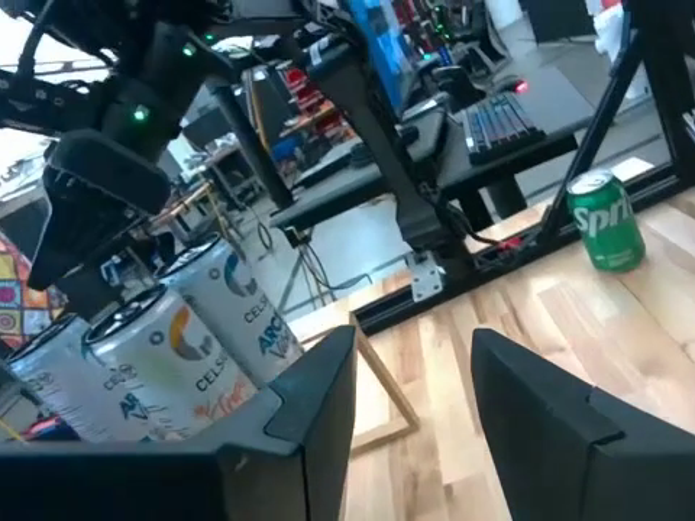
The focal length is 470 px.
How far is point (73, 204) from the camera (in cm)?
30.4
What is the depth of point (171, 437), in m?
0.29
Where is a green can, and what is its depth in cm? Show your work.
Location: (597, 196)
Edges: (587, 172), (625, 270)
Apparent span = √((625 - 587)² + (270 - 172)²) = 105 px
True span ≈ 13.3 cm
Depth = focal length · true span / apparent span = 470 · 13.3 / 105 = 59.5 cm
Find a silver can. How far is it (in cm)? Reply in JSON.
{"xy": [154, 345], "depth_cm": 26.3}
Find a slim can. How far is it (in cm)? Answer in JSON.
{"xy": [102, 411], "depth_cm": 37.2}
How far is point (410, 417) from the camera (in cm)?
54.3
